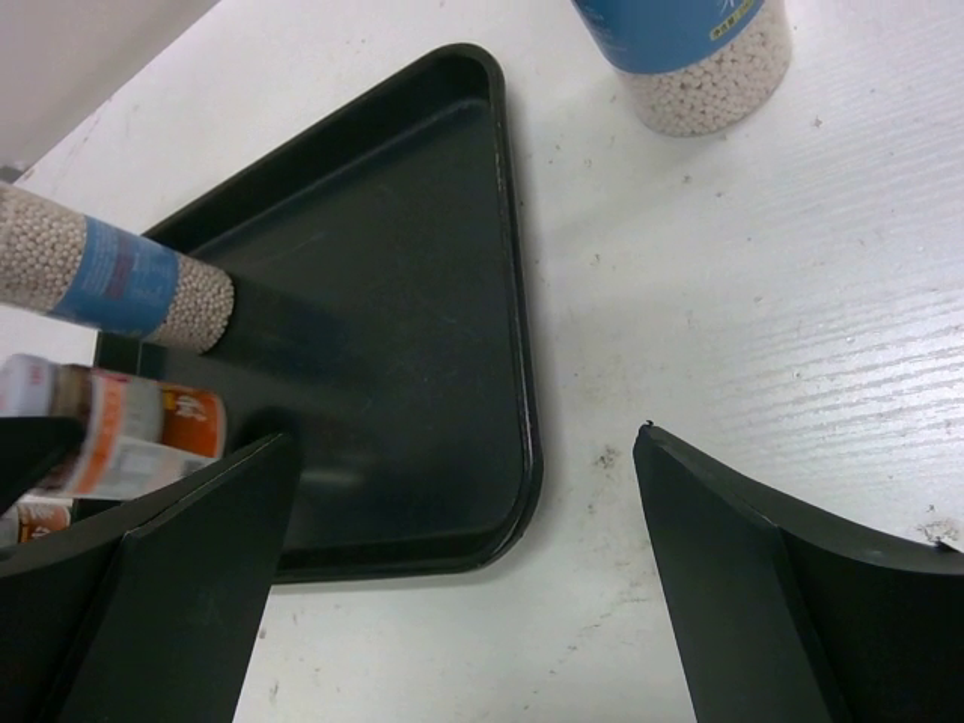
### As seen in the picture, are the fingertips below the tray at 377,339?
Yes.

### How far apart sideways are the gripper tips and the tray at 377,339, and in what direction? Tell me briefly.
4.7 centimeters left, roughly.

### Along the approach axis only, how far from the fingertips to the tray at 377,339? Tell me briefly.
Roughly 11.8 centimeters.

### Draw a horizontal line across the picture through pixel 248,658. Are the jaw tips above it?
Yes.

